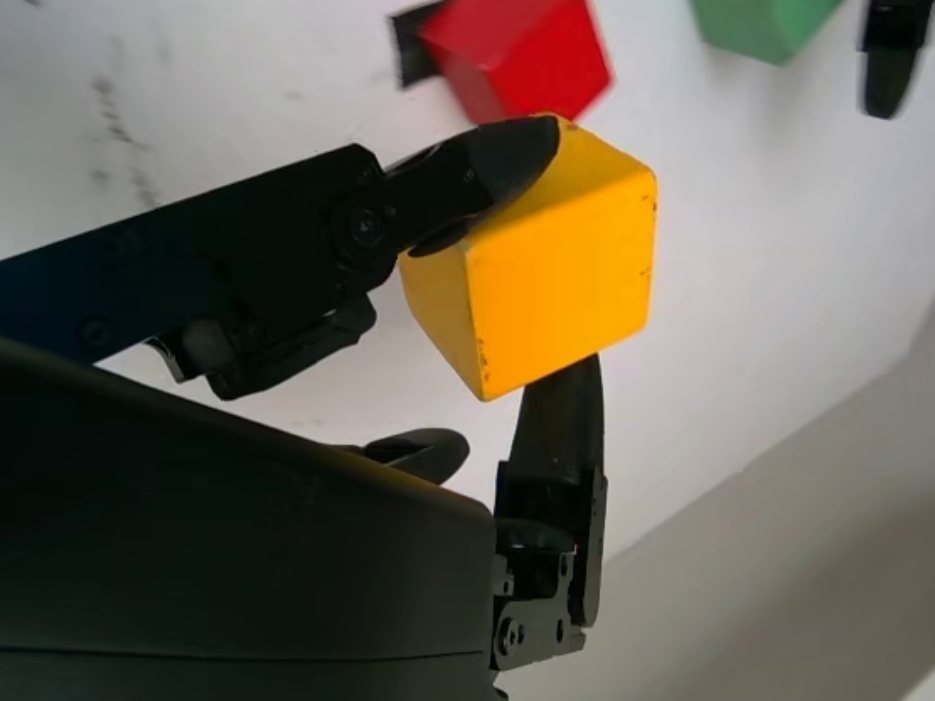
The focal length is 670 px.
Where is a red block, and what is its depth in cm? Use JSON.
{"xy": [524, 34], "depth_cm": 22.3}
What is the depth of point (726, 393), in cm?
61.3
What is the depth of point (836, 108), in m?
0.447
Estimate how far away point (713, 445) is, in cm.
67.5
